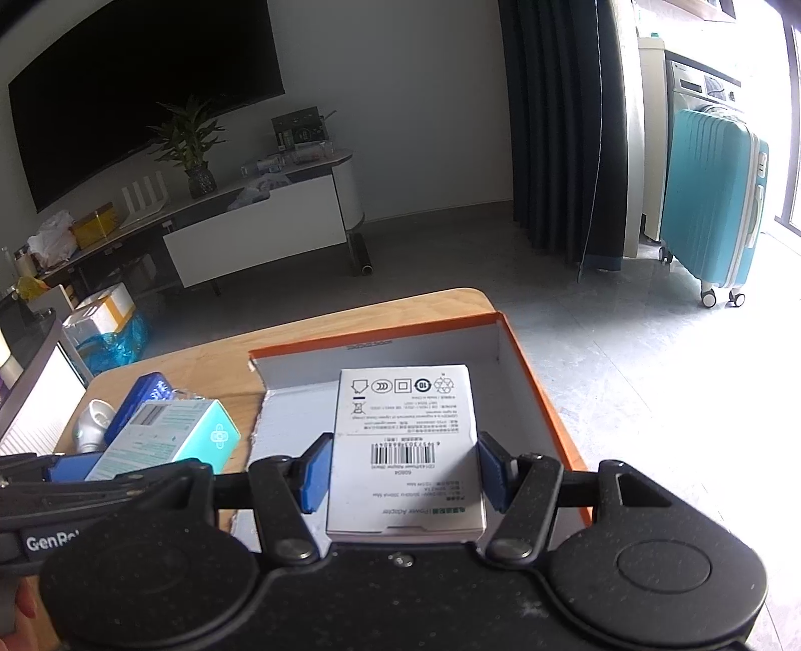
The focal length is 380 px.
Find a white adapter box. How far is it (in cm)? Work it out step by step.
Location: (404, 464)
Opposite edges: (332, 457), (477, 452)
Span in pixels = √((477 − 332)² + (457 − 452)²) = 145 px
Physical span ≈ 4.9 cm
Distance = focal length × physical span ÷ span in pixels = 380 × 4.9 ÷ 145 = 12.8 cm
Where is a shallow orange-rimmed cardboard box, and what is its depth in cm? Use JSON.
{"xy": [299, 374], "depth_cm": 32.8}
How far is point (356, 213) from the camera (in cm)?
124.3
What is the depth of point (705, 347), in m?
0.803
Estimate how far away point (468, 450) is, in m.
0.122
